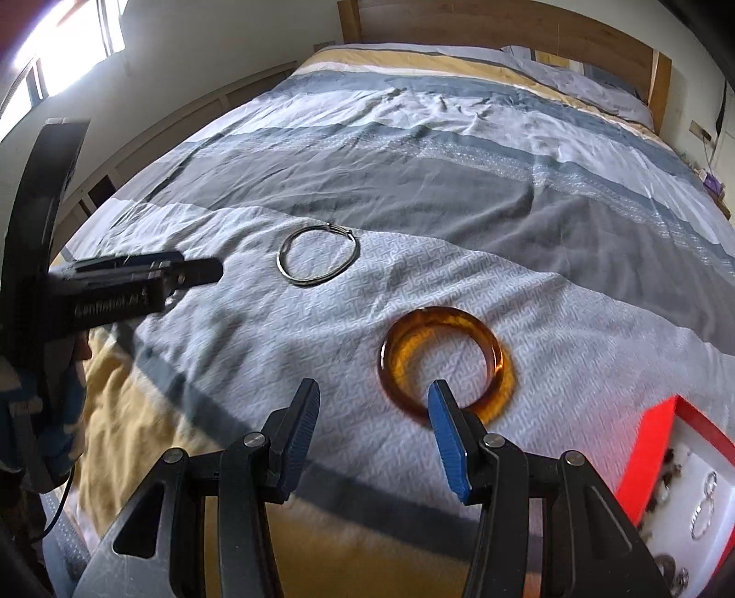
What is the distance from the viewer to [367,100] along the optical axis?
497 millimetres

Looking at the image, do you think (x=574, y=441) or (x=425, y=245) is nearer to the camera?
(x=574, y=441)

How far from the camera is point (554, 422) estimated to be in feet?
0.436

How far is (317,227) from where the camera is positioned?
24.5cm

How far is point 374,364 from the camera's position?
16.8 centimetres

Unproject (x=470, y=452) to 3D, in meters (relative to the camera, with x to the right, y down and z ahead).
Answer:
(0.028, 0.040, 0.071)

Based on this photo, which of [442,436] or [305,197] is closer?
[442,436]

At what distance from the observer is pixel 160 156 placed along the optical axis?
36.40 inches

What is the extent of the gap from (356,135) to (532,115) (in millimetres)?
426

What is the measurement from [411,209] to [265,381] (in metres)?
0.188

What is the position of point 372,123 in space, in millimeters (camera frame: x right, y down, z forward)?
(-2, -317, 396)

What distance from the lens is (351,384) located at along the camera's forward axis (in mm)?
161

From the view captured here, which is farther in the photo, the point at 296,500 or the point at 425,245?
the point at 425,245

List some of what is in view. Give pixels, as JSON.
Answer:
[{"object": "amber bangle", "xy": [443, 370]}, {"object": "red box", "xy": [657, 442]}]

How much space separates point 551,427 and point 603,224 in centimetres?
23.1

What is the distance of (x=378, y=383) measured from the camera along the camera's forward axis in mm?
162

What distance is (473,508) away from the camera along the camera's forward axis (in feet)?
0.376

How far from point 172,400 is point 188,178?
0.414 metres
